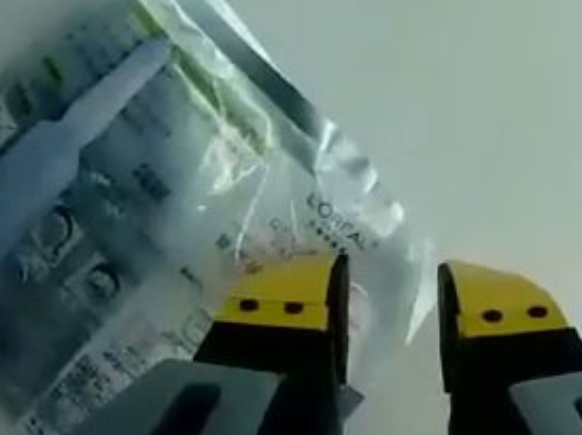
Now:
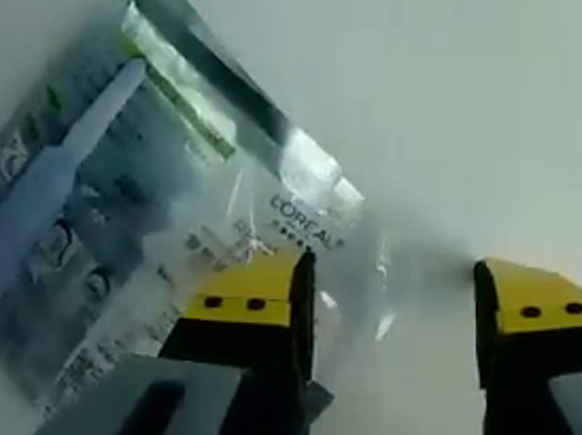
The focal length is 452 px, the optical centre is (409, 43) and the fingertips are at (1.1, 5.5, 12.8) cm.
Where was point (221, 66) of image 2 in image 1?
[253, 56]
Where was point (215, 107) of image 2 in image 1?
[247, 97]
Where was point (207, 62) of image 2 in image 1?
[237, 50]
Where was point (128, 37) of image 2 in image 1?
[148, 12]
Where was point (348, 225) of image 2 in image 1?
[385, 227]
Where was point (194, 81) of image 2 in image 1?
[224, 68]
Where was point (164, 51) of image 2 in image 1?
[191, 33]
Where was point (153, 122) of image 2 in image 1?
[176, 108]
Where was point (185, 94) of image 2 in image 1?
[214, 81]
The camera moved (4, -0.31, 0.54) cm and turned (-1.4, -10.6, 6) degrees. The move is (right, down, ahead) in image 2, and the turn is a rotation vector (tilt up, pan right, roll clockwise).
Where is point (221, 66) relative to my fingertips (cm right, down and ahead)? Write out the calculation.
In image 1: (253, 56)
Lens distortion: significant, but it mostly cancels in the depth
Corrected for the turn = (253, 56) rotated by (1.4, 10.6, -6) degrees = (343, 56)
Shift in x = 343 - 221 = 122 px
Pixels from centre = 343 - 409 = -66 px
Depth = (focal length * move right - pixels from centre * move ahead) / shift = (452 * 4 - (-66) * 0.54) / 122 = (1808 - (-35.64)) / 122 = 1843.64 / 122 = 15.1 cm
Right of the camera: about -6.7 cm
Down from the camera: about 0.9 cm
Offset = (right, down, depth) - fingertips = (-6.7, 0.9, 15.1) - (1.1, 5.5, 12.8) = (-7.8, -4.6, 2.3) cm
Between the fingers? no
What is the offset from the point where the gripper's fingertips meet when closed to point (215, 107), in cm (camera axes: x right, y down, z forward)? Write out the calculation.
In image 1: (247, 97)
Lens distortion: significant, but it mostly cancels in the depth
Corrected for the turn = (247, 97) rotated by (1.4, 10.6, -6) degrees = (342, 95)
Shift in x = 342 - 215 = 127 px
Pixels from centre = 342 - 409 = -67 px
Depth = (focal length * move right - pixels from centre * move ahead) / shift = (452 * 4 - (-67) * 0.54) / 127 = (1808 - (-36.18)) / 127 = 1844.18 / 127 = 14.5 cm
Right of the camera: about -6.7 cm
Down from the camera: about 2.2 cm
Offset = (right, down, depth) - fingertips = (-6.7, 2.2, 14.5) - (1.1, 5.5, 12.8) = (-7.8, -3.3, 1.7) cm
Between the fingers? no
